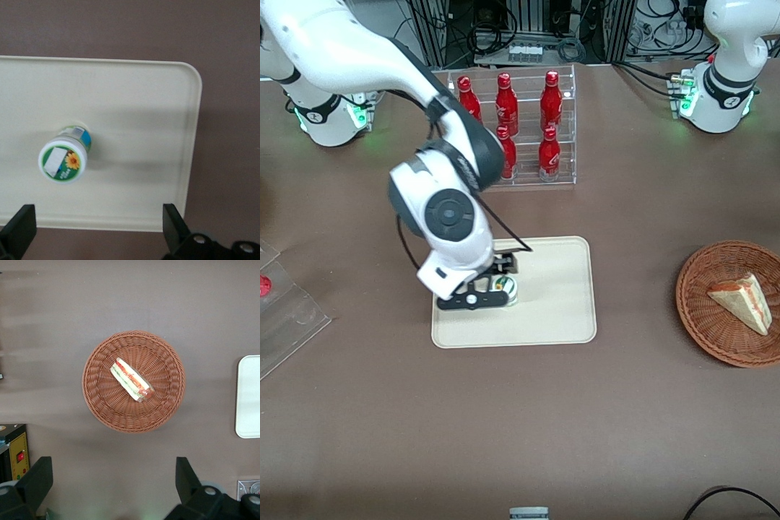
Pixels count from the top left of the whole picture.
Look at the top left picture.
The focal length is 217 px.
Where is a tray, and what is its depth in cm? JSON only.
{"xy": [145, 103], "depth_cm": 31.2}
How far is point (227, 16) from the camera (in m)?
0.283
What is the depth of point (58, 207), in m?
0.356
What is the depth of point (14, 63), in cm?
29.9
